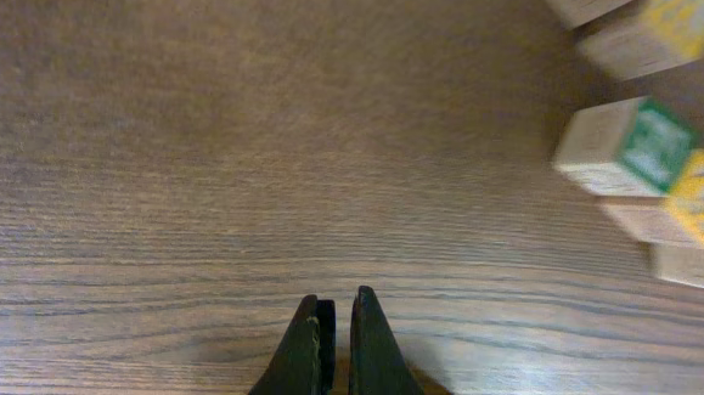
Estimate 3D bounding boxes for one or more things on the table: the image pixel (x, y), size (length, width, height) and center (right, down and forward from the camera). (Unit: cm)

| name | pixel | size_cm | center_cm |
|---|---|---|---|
| plain wooden block | [632, 147] | [3.6, 3.5, 3.1] | [11.4, -2.0, 17.7] |

